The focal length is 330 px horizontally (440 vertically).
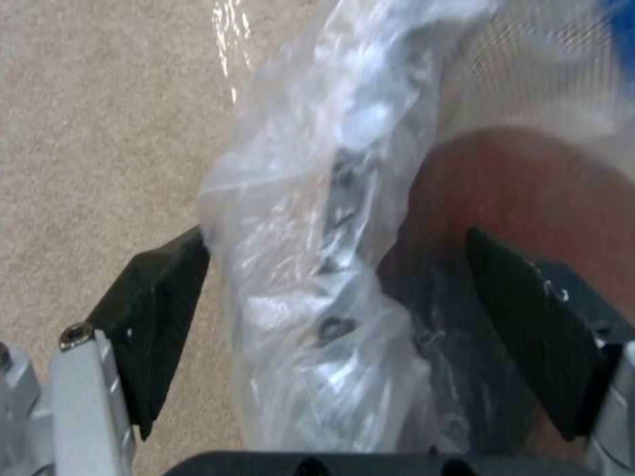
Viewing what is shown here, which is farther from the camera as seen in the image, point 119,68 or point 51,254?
point 119,68

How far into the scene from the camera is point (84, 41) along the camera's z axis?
1.217 feet

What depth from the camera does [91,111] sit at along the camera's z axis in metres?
0.354

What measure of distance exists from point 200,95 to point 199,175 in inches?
2.81

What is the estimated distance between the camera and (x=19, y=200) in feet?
1.092

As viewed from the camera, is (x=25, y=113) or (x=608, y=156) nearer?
(x=608, y=156)

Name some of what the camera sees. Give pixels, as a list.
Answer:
- crinkled bag (315, 231)

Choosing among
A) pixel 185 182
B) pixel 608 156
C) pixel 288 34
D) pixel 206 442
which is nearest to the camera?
pixel 608 156

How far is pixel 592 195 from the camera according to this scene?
185 mm

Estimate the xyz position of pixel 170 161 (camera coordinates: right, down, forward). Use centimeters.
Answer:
(-15.6, -6.2, 35.0)

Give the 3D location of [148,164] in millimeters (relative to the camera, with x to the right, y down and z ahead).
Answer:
(-178, -58, 347)

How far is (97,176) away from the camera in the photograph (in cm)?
34.0

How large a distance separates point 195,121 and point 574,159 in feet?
1.097

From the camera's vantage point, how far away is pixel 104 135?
35.0 cm

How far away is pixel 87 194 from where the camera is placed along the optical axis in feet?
1.104

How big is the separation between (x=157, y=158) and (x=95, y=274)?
4.20 inches

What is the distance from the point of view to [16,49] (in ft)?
1.197

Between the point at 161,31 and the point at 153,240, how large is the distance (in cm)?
19.0
